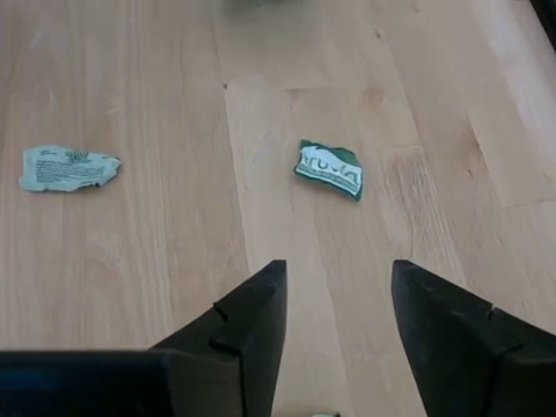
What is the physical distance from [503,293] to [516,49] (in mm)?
225

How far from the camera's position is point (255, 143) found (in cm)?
26.1

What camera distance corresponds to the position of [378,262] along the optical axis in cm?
24.1

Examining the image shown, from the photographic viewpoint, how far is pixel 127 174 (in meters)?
0.24

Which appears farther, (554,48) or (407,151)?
(554,48)

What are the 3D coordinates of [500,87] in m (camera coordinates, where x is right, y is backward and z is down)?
(0.190, -0.304, -0.103)

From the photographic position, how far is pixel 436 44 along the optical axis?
0.31 meters

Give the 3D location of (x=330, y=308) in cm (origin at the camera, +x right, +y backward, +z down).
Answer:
(3.3, -22.8, 6.2)

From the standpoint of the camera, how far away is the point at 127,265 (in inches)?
8.87

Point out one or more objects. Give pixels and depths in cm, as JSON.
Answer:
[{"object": "green sachet", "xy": [330, 166], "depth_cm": 25.1}]

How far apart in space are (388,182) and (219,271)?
13.2 centimetres

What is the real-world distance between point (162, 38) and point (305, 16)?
0.379 ft

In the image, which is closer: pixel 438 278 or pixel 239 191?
pixel 438 278

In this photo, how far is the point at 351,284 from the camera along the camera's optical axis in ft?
0.77

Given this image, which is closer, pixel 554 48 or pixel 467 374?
pixel 467 374

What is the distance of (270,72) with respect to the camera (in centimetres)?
28.4

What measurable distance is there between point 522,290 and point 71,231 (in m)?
0.29

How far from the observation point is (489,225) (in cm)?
25.8
